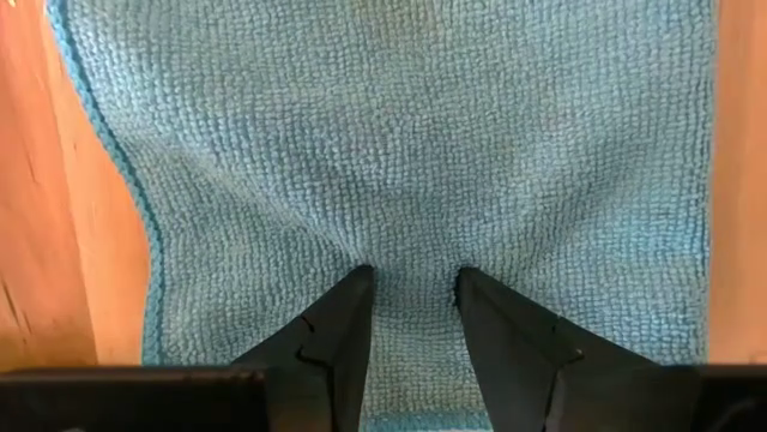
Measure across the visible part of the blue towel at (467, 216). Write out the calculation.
Actual size ≈ 15.0 cm
Edge pixels: (142, 216), (708, 216)
Apparent size = 708 - 142 = 566 px
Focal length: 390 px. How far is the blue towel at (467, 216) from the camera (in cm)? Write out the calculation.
Distance = focal length * actual size / apparent size = 390 * 15.0 / 566 = 10.3 cm
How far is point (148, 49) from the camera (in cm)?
9.1
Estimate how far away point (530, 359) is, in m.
0.067
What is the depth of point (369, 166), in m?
0.099
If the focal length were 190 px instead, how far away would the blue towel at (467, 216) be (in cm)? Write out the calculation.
Distance = focal length * actual size / apparent size = 190 * 15.0 / 566 = 5.0 cm
